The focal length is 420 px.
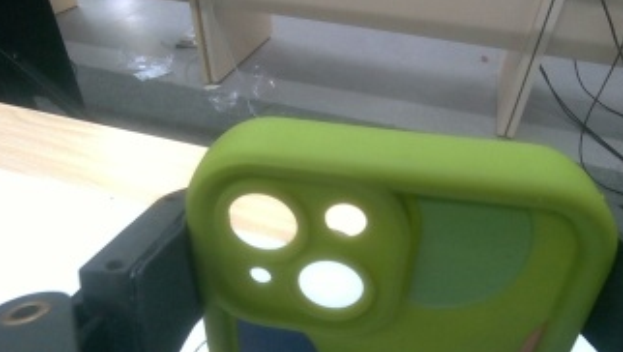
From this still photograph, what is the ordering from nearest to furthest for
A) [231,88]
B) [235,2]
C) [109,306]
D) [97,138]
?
[109,306] → [97,138] → [235,2] → [231,88]

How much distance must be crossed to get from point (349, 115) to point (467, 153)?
1595 mm

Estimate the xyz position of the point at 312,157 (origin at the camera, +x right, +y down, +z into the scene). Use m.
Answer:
(0.000, -0.003, 0.071)

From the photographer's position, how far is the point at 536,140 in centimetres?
153.7

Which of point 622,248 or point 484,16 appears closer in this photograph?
point 622,248

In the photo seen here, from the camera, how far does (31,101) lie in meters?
1.399

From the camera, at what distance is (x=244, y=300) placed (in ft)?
0.282

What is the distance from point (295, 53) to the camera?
2063mm

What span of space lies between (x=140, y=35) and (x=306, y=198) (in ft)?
7.775

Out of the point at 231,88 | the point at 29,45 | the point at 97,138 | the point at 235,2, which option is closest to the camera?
the point at 97,138

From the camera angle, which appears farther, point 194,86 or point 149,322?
point 194,86

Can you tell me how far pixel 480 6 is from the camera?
1328 mm

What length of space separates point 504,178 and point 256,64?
1972 mm

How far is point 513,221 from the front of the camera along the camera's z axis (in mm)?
71

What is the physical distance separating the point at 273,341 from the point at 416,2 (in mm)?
1478

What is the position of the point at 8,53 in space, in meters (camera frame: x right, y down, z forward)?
(-0.901, -0.367, 1.306)

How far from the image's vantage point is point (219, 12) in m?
1.659

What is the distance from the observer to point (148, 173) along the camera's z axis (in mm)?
353

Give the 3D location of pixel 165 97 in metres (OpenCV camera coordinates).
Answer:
(-0.580, -0.313, 1.715)

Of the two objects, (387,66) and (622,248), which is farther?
(387,66)

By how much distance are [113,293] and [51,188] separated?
292 mm

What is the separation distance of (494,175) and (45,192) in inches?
12.86

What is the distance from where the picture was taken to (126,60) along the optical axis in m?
1.956
